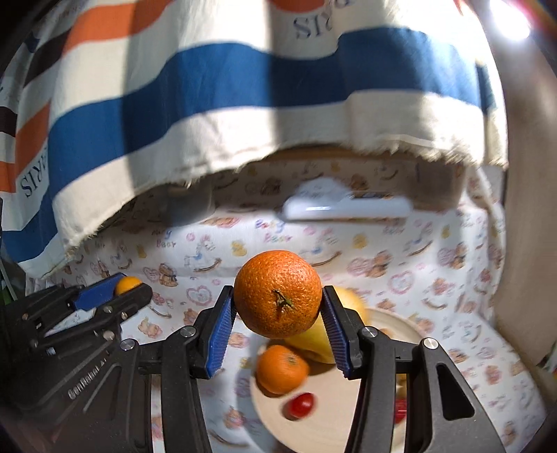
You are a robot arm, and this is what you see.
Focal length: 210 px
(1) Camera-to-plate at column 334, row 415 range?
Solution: Roughly 0.141 m from the viewpoint.
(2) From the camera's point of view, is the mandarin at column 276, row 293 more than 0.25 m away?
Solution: no
